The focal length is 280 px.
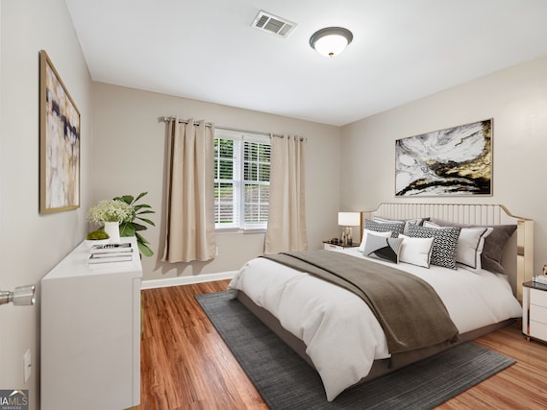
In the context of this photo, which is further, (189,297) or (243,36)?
(189,297)

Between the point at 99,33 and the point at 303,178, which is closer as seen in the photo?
the point at 99,33

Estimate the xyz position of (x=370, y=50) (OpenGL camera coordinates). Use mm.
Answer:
(924, 1471, -2658)

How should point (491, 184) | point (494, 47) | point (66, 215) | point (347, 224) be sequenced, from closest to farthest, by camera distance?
1. point (66, 215)
2. point (494, 47)
3. point (491, 184)
4. point (347, 224)

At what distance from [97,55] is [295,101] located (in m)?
2.42

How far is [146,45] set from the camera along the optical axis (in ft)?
8.74

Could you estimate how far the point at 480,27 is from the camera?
2.29m

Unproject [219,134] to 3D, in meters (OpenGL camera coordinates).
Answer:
(-0.82, 1.07, -4.28)

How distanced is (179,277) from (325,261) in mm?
2264

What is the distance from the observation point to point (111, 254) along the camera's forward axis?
1.69 m

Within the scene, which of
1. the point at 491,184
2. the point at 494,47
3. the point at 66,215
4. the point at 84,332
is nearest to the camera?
the point at 84,332

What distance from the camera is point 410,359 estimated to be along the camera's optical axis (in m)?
1.93

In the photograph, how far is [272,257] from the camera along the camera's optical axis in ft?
10.2

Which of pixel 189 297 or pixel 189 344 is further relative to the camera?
pixel 189 297

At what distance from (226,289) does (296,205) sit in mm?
1845

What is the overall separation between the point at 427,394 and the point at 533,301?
145cm

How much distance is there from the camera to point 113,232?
2410 millimetres

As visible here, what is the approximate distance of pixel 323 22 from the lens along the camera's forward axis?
7.45ft

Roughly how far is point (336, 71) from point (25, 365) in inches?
134

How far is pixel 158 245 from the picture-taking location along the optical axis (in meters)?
3.86

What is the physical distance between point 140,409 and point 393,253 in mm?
2476

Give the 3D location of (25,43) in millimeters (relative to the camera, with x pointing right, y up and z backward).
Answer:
(-1148, 748, -1303)

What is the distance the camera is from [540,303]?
7.67 feet
